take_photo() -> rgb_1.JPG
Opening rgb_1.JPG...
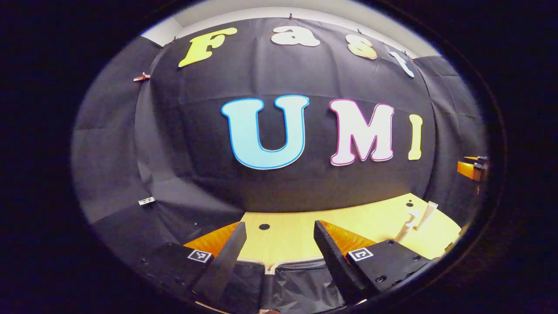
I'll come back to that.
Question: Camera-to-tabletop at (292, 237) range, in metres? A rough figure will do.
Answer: approximately 0.55 m

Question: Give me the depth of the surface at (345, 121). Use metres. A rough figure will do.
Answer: approximately 0.53 m

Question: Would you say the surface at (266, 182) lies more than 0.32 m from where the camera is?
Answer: yes

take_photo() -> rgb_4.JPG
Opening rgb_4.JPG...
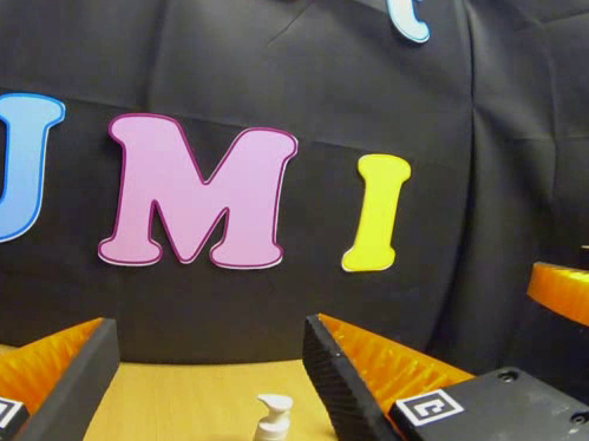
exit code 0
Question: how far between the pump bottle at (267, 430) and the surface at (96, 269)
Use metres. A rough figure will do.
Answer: approximately 0.46 m

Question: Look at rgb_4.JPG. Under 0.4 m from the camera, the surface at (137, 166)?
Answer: no

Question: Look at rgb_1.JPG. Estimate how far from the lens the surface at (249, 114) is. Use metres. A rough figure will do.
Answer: approximately 0.51 m

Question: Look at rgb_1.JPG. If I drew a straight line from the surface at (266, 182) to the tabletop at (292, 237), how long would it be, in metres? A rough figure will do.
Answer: approximately 0.32 m

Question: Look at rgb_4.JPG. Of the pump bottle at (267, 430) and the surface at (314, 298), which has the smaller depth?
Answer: the pump bottle at (267, 430)

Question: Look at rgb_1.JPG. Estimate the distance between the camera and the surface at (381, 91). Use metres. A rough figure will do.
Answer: approximately 0.51 m

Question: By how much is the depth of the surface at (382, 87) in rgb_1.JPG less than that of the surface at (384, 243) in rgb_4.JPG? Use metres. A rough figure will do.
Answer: 0.46 m

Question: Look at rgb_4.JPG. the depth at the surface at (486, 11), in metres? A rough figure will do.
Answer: approximately 1.17 m

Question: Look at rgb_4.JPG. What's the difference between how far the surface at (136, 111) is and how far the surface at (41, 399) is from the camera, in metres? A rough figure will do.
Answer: approximately 0.56 m

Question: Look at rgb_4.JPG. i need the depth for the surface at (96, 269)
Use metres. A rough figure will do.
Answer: approximately 0.66 m

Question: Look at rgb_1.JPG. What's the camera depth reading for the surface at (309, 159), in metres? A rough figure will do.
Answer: approximately 0.58 m

